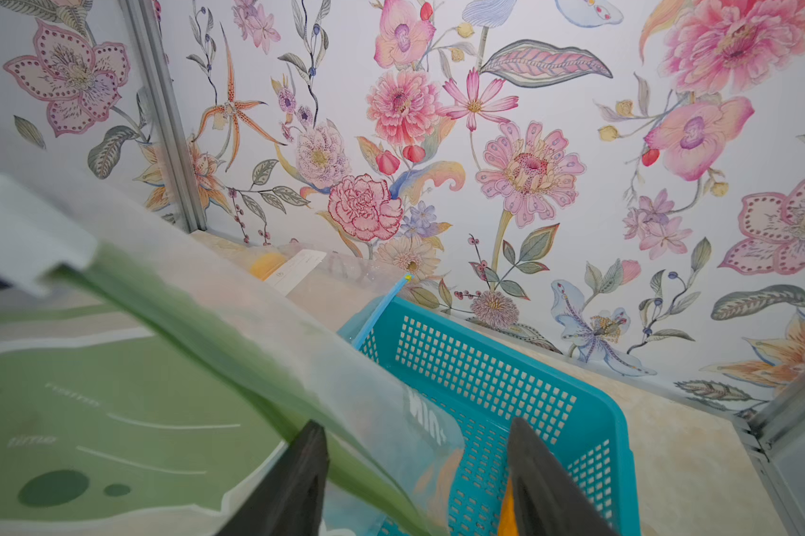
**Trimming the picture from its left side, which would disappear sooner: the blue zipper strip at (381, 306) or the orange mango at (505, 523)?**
the blue zipper strip

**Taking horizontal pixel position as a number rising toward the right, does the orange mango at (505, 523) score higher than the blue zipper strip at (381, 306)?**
yes

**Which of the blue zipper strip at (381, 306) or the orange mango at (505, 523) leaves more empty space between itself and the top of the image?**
the orange mango

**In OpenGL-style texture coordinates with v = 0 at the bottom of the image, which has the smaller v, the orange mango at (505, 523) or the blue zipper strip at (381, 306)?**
the orange mango

